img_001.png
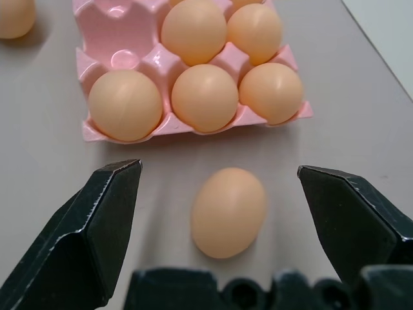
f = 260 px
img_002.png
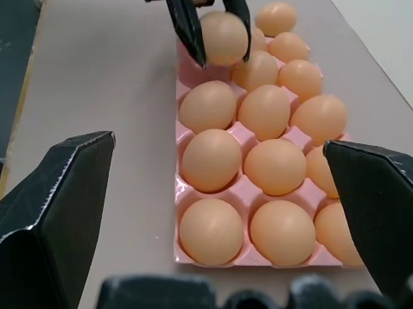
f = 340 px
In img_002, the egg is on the right.
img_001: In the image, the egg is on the left.
